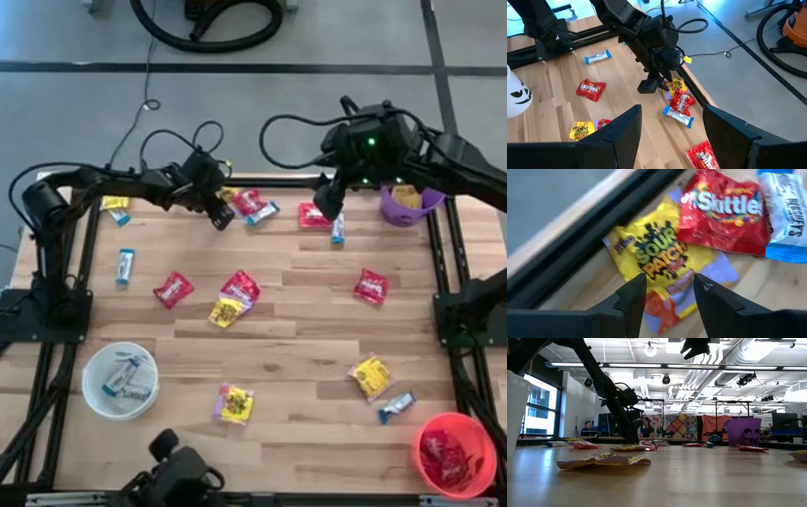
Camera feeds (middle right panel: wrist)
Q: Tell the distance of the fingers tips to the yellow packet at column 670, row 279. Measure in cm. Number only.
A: 0.5
